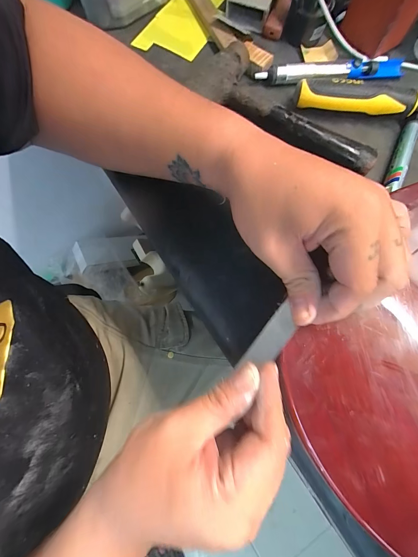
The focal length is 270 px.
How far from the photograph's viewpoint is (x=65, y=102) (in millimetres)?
203

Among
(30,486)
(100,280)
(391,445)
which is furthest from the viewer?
(100,280)

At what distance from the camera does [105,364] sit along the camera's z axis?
344 millimetres

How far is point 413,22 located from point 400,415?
1.460ft

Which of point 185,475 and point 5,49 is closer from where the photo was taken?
point 185,475

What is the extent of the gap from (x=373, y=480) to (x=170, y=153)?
0.847 feet

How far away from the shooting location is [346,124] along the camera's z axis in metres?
0.299

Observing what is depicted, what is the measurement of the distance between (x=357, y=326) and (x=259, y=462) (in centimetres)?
11.3

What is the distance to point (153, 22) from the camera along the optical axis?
327 millimetres

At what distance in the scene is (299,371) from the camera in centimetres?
18.5

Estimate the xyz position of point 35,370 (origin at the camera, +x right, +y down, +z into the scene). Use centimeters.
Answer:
(-13.8, 7.3, 21.0)

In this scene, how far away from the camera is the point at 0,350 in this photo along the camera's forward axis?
181mm

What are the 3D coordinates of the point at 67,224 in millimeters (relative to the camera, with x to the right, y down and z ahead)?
(-458, -175, 861)

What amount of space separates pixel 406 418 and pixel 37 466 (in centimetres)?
28.4

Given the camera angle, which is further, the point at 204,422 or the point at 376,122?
the point at 376,122

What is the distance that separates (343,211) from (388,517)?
0.601ft

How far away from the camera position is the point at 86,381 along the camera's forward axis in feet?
0.938

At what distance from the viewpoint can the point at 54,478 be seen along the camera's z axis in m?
0.242

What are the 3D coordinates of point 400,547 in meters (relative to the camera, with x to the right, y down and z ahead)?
(0.112, 0.158, 0.156)

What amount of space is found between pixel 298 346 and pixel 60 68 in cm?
27.2

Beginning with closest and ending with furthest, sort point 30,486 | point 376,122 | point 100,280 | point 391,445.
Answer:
point 391,445, point 30,486, point 376,122, point 100,280

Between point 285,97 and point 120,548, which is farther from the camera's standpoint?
point 285,97

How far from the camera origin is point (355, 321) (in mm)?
192
